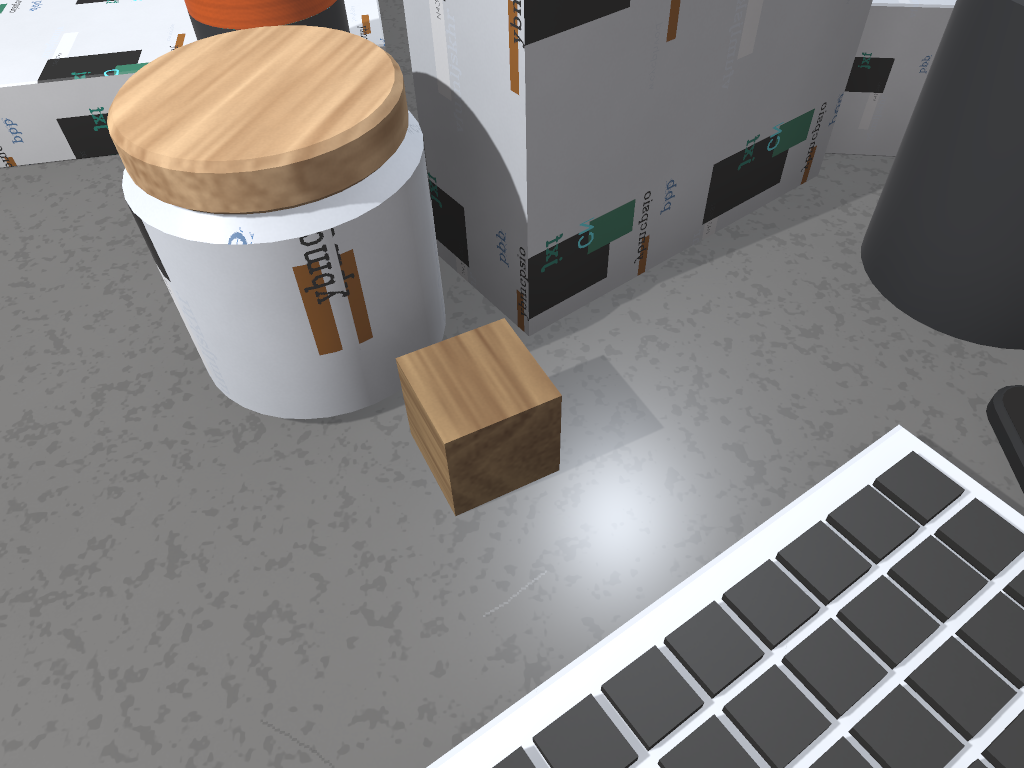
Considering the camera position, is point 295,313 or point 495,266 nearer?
point 295,313

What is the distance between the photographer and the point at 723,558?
19.4 cm

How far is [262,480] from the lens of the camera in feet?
0.759

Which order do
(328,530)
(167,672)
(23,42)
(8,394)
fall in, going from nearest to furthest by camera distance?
(167,672)
(328,530)
(8,394)
(23,42)

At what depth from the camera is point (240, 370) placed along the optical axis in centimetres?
22.7

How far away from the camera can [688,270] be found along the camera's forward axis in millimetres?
291

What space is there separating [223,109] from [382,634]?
14.0cm

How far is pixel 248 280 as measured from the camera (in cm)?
19.7

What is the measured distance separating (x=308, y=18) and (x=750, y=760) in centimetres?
27.0

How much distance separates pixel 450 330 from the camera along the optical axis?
10.73 inches

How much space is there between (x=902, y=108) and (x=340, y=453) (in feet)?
0.889

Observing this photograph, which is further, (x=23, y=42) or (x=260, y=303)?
(x=23, y=42)

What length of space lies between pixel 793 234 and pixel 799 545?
0.155m

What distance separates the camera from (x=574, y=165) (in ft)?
0.753

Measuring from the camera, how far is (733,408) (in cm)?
24.5

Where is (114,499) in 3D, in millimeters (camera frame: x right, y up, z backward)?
(-119, -35, -228)

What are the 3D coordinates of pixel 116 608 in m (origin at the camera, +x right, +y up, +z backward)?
(-0.106, -0.060, -0.205)
